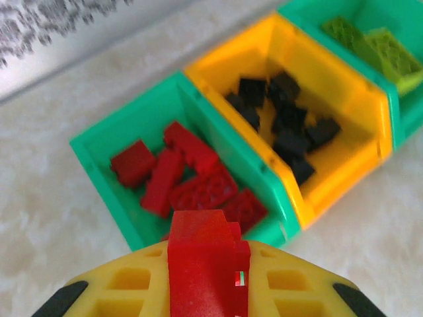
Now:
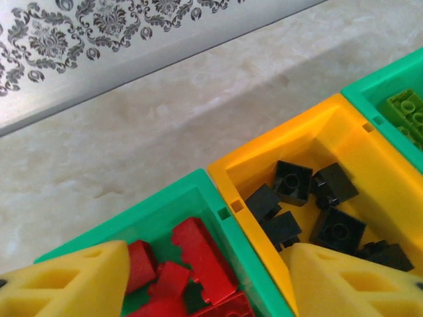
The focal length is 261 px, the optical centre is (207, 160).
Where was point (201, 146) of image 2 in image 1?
hidden
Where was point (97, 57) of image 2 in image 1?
[92, 22]
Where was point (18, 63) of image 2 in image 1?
[31, 28]
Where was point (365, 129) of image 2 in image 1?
[296, 33]
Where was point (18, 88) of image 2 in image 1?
[32, 51]
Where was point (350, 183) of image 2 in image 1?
[295, 84]
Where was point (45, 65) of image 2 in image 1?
[51, 29]
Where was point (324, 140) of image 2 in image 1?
[273, 56]
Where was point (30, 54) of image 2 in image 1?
[39, 18]
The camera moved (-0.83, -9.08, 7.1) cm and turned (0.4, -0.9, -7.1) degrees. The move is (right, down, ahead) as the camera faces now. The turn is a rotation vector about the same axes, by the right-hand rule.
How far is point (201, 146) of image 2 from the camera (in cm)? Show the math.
Same point in image 1: hidden, so can't triangulate
Estimated depth ≈ 27.0 cm
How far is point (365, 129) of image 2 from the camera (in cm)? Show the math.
Same point in image 1: (296, 33)
Lens distortion: small
Corrected for the turn = (296, 33) rotated by (-0.4, 0.9, 7.1) degrees = (315, 47)
Disparity in y = 47 − 129 = -82 px
Pixels from centre = 47 − 160 = -113 px
Depth = (focal length × move down − pixels from centre × move ahead) / disparity = (261 × (-9.08) − (-113) × 7.1) / (-82) = (-2369.88 − (-802.3)) / (-82) = -1567.58 / (-82) = 19.1 cm
